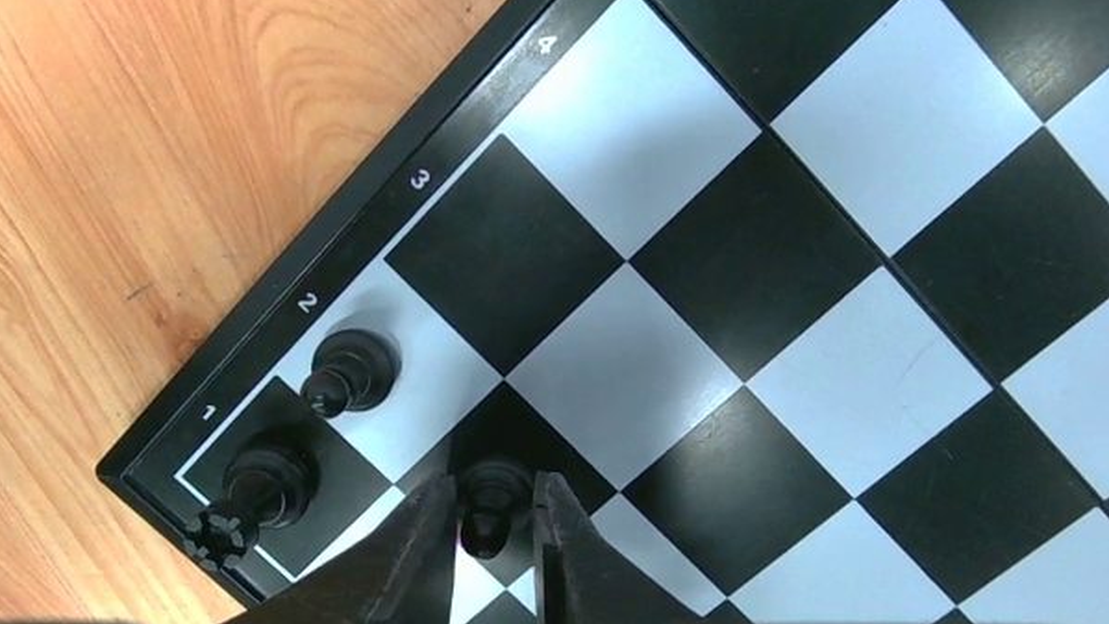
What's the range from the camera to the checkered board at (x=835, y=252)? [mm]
139 millimeters.
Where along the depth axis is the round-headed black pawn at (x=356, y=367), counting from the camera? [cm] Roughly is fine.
14 centimeters.
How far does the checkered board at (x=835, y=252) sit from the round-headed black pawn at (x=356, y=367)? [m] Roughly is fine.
0.09 meters.
